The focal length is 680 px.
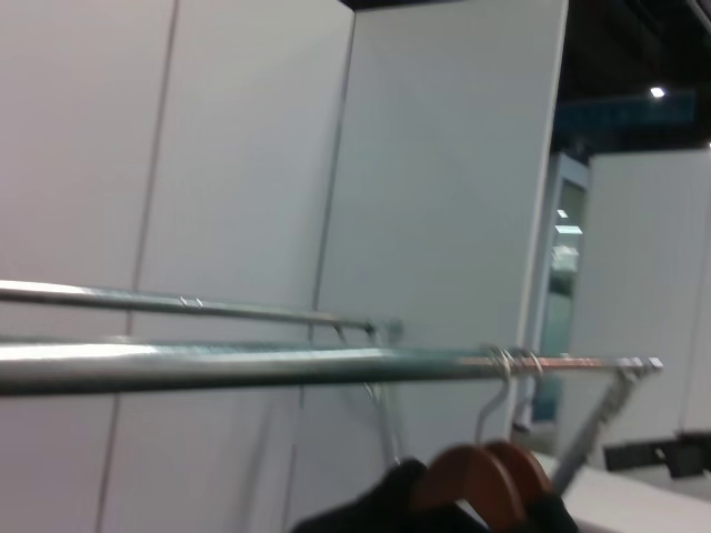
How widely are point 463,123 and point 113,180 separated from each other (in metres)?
0.568

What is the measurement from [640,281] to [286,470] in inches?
59.31

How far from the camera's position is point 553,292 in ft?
18.789

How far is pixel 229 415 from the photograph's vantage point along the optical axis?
3.721ft

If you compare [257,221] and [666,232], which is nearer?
[257,221]

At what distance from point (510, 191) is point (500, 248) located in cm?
9.2

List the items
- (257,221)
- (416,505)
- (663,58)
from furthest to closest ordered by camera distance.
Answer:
(663,58)
(257,221)
(416,505)

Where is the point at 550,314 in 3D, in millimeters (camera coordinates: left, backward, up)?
(-1647, -5730, -339)

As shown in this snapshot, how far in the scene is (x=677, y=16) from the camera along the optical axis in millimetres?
4416

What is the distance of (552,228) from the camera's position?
224.16 inches

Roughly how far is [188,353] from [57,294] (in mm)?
465

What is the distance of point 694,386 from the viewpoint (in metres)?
2.128

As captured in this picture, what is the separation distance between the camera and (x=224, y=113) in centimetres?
106.4

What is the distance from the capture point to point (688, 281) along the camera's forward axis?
2160 millimetres

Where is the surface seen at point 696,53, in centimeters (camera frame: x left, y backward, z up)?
(-230.4, -462.7, 149.1)

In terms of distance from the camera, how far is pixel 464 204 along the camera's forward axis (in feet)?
3.708

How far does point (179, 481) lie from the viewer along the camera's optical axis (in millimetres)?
1066

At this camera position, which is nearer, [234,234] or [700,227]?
[234,234]

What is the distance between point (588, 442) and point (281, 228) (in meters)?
0.607

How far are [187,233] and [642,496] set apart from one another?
5.055 ft

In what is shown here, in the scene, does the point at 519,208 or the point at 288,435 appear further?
the point at 288,435

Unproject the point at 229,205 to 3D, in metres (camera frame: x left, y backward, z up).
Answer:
(0.200, -1.092, 0.110)

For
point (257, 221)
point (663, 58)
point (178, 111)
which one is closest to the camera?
point (178, 111)
